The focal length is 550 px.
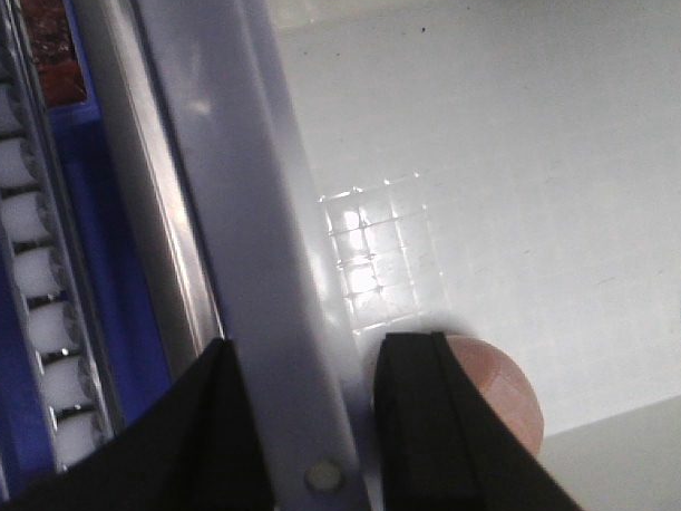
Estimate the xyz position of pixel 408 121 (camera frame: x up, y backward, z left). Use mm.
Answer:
(73, -295, -37)

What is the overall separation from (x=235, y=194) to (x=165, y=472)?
3.6cm

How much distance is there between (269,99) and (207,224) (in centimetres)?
2.0

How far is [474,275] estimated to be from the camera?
30.6 cm

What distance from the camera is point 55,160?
0.335 m

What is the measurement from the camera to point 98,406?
30.3 centimetres

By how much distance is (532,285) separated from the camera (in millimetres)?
312

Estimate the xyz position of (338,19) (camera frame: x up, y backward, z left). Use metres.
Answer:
(0.123, -0.283, 0.001)

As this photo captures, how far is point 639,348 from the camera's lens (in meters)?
0.326

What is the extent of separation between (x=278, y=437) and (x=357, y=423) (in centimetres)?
2.0

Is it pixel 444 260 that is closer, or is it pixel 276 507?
pixel 276 507

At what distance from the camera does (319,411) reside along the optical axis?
7.9 cm

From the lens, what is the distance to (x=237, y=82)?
2.91 inches

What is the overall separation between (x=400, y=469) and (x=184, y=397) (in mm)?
35

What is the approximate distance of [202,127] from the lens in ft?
0.242

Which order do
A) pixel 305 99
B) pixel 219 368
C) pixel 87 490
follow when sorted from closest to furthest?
pixel 87 490
pixel 219 368
pixel 305 99

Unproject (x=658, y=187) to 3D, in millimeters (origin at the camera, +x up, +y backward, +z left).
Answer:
(39, -323, -185)

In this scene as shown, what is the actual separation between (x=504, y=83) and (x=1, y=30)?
11.72 inches

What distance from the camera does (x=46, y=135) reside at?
1.085 feet

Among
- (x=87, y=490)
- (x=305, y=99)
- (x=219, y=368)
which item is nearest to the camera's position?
(x=87, y=490)

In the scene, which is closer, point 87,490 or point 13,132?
point 87,490

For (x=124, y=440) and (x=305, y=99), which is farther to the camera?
(x=305, y=99)

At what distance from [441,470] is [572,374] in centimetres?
27.8
